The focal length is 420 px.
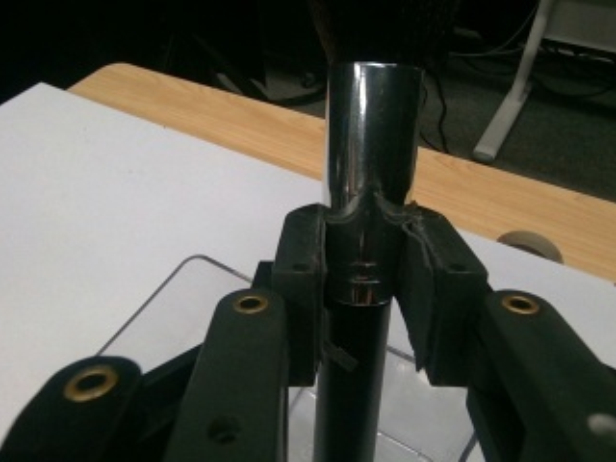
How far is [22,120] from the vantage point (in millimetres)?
453

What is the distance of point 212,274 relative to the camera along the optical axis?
0.18 m

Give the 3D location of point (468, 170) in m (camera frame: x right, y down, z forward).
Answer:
(0.145, -0.055, 0.369)

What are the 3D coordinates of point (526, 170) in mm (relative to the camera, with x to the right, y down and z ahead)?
(704, -196, 1311)

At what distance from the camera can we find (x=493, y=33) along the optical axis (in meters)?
1.61

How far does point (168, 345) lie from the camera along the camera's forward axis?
0.18 m

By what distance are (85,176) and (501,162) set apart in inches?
50.48

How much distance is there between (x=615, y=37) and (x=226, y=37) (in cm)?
125.5

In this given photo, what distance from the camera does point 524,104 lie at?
1529 mm

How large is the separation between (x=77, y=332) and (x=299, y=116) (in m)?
0.29

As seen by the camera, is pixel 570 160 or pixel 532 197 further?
pixel 570 160

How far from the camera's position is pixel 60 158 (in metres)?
0.41

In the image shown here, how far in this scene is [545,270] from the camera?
0.27 meters

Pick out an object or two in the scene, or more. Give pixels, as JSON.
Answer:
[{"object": "silver ferrule", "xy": [372, 135]}]

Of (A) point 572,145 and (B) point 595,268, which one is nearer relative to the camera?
(B) point 595,268

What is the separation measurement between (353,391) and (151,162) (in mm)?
346

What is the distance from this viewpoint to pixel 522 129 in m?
1.44

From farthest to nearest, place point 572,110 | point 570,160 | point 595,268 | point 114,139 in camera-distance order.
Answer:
point 572,110 > point 570,160 > point 114,139 > point 595,268
